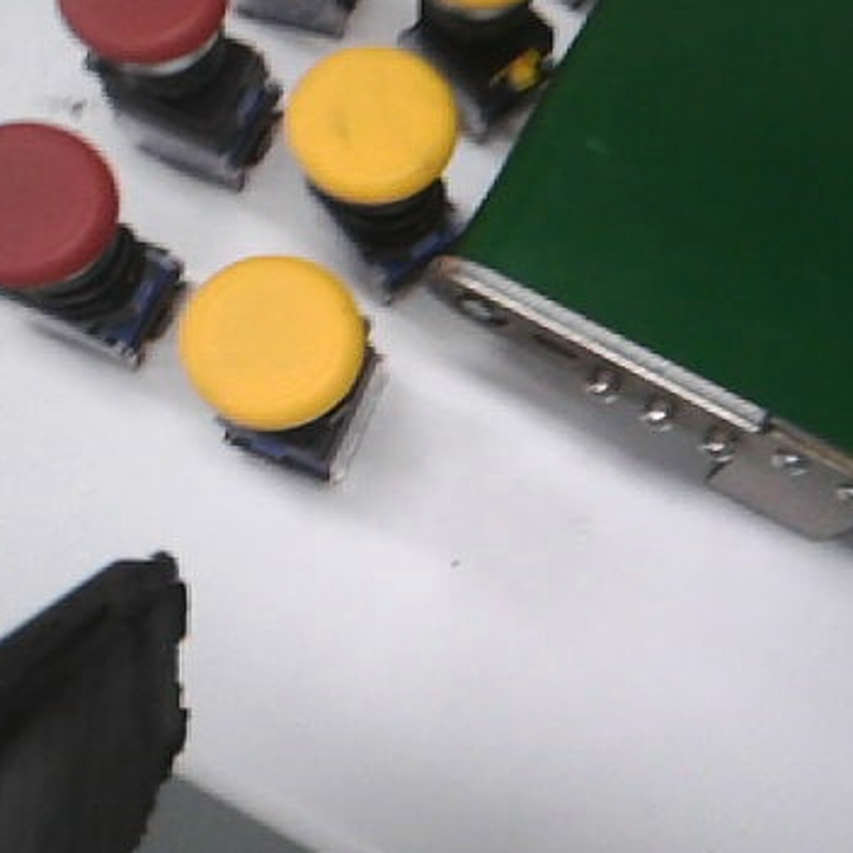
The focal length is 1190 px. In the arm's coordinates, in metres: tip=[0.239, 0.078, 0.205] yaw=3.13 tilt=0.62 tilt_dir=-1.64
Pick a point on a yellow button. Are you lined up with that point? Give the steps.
Yellow button: at (275, 325)
Where the gripper would land if lowered straight down: (490, 691)
Offset right in the picture: about -0.050 m
Offset up in the picture: about 0.072 m
Picture right, in the arm's axes = (cos(yaw), sin(yaw)) = (cos(3.13), sin(3.13)) = (-1.000, 0.012)
Picture up, in the arm's axes = (-sin(yaw), cos(yaw)) = (-0.012, -1.000)
Move = offset right * picture right + offset up * picture up = -0.050 * (-1.000, 0.012) + 0.072 * (-0.012, -1.000) = (0.049, -0.073) m
Goal = tip + move = (0.239, 0.078) + (0.049, -0.073) = (0.288, 0.005) m
Distance to move = sqrt(0.049^2 + (-0.073)^2) = 0.088 m
Lined up (within 0.02 m)? 0.088 >= 0.02, so no
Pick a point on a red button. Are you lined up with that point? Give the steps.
Red button: at (23, 199)
Where the gripper would land if lowered straight down: (490, 691)
Offset right in the picture: about -0.105 m
Offset up in the picture: about 0.099 m
Picture right, in the arm's axes = (cos(yaw), sin(yaw)) = (cos(3.13), sin(3.13)) = (-1.000, 0.012)
Picture up, in the arm's axes = (-sin(yaw), cos(yaw)) = (-0.012, -1.000)
Move = offset right * picture right + offset up * picture up = -0.105 * (-1.000, 0.012) + 0.099 * (-0.012, -1.000) = (0.104, -0.100) m
Goal = tip + move = (0.239, 0.078) + (0.104, -0.100) = (0.343, -0.022) m
Distance to move = sqrt(0.104^2 + (-0.100)^2) = 0.144 m
Lined up (within 0.02 m)? 0.144 >= 0.02, so no
